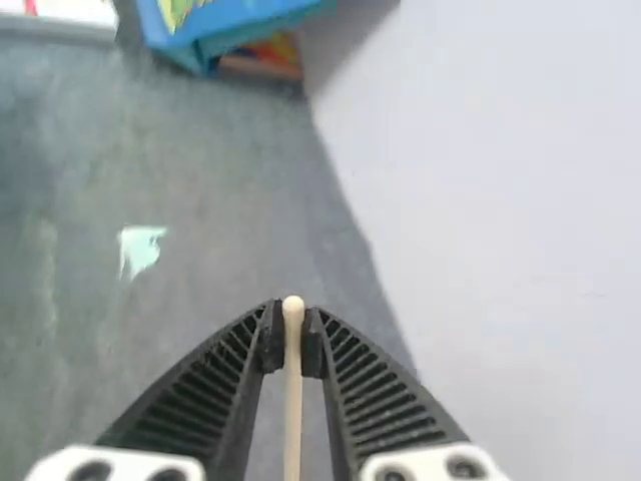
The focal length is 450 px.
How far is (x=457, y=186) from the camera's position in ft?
1.48

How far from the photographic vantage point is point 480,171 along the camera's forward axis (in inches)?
17.03

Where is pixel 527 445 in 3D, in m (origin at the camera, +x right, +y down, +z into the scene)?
(0.184, 0.191, 0.423)

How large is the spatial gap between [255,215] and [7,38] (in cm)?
25.6

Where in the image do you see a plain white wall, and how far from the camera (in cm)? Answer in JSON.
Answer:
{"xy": [501, 200], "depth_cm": 42.0}

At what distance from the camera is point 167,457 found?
0.07m

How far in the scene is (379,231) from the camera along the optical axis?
20.91 inches

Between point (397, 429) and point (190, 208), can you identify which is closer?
point (397, 429)

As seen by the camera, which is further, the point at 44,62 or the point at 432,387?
the point at 432,387

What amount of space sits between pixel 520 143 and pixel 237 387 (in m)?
0.38

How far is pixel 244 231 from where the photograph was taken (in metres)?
0.44

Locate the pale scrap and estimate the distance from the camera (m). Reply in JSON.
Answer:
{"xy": [141, 250], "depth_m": 0.370}

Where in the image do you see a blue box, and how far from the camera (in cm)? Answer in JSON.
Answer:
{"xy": [221, 20], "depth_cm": 45.0}

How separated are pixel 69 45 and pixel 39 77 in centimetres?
5.0

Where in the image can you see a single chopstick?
(291,422)

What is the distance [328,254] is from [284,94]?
0.709 feet

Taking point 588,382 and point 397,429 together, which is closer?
point 397,429

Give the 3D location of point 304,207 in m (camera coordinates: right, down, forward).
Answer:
(-0.028, -0.037, 0.500)

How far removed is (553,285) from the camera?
0.39 m

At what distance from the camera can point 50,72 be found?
1.272 ft

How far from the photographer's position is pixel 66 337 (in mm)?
312
